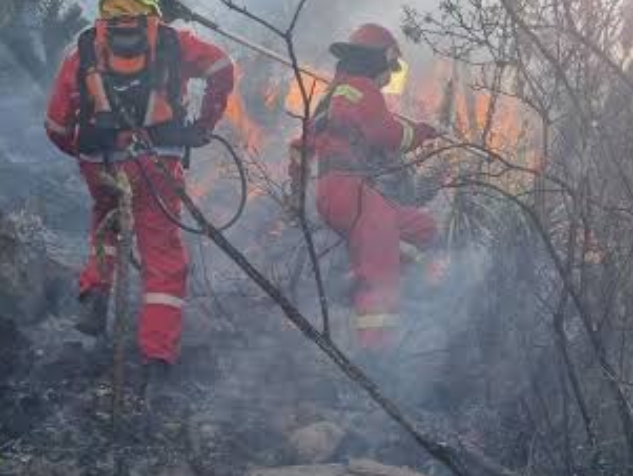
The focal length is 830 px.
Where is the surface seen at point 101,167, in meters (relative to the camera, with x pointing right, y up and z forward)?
(-1.17, 0.39, 4.54)

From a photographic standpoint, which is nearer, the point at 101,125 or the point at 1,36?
the point at 101,125

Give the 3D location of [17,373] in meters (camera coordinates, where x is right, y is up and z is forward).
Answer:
(-1.42, -0.64, 4.00)

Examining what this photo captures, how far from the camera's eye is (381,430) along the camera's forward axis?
4322 mm

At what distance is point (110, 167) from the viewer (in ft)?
13.7

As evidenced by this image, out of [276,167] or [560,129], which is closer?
[560,129]

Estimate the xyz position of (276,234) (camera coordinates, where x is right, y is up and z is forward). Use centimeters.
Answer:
(-32, 3, 676)

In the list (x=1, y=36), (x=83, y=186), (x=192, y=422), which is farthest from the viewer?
(x=1, y=36)

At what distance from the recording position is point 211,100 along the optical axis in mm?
4641

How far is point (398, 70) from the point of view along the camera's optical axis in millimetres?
5730

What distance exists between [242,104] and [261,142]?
2.35 feet

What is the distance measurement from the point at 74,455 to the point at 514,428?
2048mm

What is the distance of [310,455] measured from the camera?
3.91 metres

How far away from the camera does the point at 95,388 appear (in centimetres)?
404

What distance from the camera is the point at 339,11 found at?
32585mm

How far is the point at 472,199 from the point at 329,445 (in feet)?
7.42

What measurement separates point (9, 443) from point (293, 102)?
6620 mm

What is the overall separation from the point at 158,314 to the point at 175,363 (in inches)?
12.9

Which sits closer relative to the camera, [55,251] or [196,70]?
[196,70]

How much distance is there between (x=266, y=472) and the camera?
11.9 ft

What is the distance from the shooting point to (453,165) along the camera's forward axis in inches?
193

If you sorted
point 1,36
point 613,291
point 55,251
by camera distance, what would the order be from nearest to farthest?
1. point 613,291
2. point 55,251
3. point 1,36

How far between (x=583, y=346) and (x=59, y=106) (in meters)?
3.03
